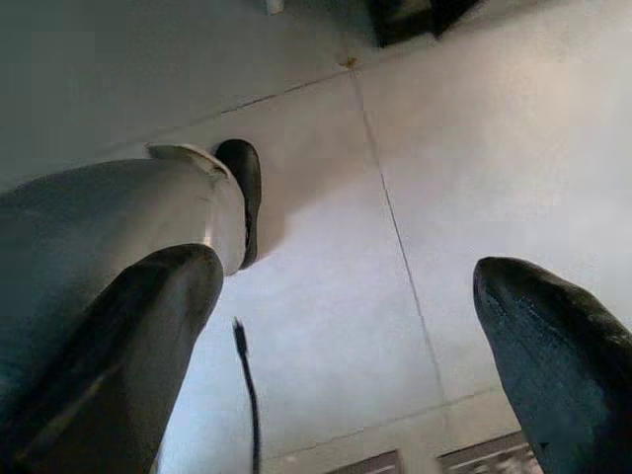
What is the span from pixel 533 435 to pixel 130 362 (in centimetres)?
7.5

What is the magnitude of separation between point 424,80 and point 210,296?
0.569m

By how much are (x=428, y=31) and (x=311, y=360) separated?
0.546 metres

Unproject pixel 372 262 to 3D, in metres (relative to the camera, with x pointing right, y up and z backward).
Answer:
(0.089, -0.047, -0.633)

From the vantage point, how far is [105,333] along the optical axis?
6.2 centimetres

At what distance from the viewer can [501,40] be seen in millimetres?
577

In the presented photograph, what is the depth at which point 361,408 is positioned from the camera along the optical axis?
0.679 m

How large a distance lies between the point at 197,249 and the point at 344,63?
58.1 cm

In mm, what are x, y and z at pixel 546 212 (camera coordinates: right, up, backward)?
(361, 31, -626)

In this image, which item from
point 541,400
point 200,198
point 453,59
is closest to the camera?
point 541,400

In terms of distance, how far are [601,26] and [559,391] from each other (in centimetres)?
71.9

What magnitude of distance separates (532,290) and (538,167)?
626 mm

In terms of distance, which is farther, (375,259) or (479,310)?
(375,259)

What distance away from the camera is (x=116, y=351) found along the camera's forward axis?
6.0cm

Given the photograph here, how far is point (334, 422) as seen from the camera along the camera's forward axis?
68.1 cm

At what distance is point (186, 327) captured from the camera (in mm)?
84

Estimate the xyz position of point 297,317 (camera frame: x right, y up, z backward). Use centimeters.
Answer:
(-3.0, -13.7, -64.5)

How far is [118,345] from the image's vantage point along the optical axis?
0.061 meters

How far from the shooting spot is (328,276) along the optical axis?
2.083ft

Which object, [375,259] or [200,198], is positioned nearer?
[200,198]

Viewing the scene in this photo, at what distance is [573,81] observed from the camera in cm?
59.3

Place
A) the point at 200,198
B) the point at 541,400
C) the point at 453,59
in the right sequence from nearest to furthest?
the point at 541,400
the point at 200,198
the point at 453,59

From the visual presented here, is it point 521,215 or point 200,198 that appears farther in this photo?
point 521,215
